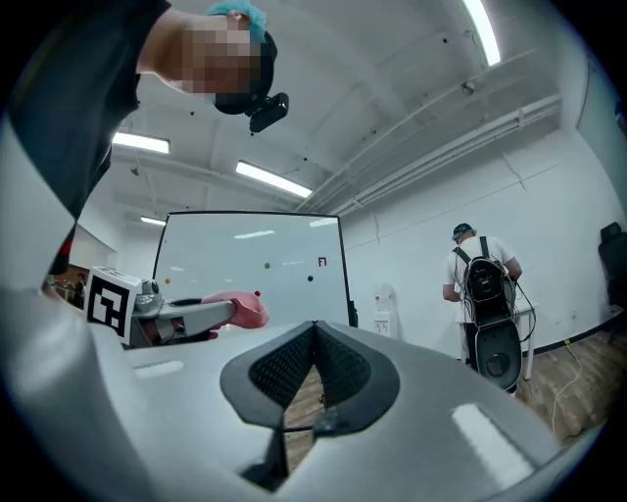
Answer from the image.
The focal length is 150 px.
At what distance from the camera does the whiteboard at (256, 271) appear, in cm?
around 84.3 cm
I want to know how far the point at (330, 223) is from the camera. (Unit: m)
around 1.057 m
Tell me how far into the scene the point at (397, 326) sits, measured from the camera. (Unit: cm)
around 229.2 cm
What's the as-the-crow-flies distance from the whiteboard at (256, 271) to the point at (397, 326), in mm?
around 2721 mm
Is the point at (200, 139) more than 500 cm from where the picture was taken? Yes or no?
no
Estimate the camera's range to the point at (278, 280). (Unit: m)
around 0.850 m
